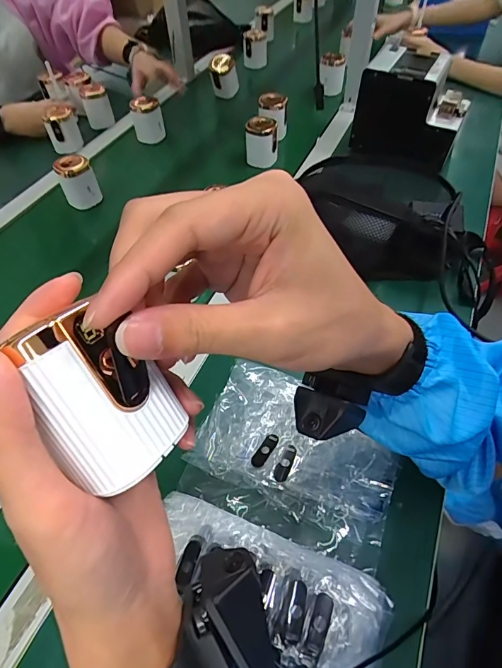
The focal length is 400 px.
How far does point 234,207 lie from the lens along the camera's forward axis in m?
0.15

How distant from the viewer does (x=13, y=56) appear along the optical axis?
0.94 meters

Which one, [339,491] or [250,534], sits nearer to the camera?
[250,534]

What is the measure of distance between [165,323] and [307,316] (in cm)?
5.9

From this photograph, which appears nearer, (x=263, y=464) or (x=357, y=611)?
(x=357, y=611)

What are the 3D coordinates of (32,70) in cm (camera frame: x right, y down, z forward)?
(-53.9, -65.0, 98.7)

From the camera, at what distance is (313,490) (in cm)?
40.1

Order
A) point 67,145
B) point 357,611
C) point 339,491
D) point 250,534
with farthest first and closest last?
point 67,145 > point 339,491 > point 250,534 > point 357,611

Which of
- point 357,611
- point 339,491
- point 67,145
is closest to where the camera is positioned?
point 357,611

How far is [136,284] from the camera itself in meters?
0.14

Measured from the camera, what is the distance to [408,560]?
0.37m

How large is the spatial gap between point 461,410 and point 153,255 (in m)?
0.25

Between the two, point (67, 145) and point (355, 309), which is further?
point (67, 145)

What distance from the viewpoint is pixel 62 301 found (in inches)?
7.43

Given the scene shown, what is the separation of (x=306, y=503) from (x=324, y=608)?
9.2cm

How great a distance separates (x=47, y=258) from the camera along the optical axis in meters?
0.71

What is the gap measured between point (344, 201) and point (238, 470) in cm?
39.3

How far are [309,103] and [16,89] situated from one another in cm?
71.5

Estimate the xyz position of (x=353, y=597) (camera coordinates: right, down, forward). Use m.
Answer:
(0.082, 0.212, 0.323)

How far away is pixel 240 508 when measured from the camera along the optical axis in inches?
15.08

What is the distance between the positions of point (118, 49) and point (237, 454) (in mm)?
1076

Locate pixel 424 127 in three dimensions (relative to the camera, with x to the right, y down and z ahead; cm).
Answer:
(30.3, -36.0, 69.9)

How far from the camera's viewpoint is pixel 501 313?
146.0 centimetres
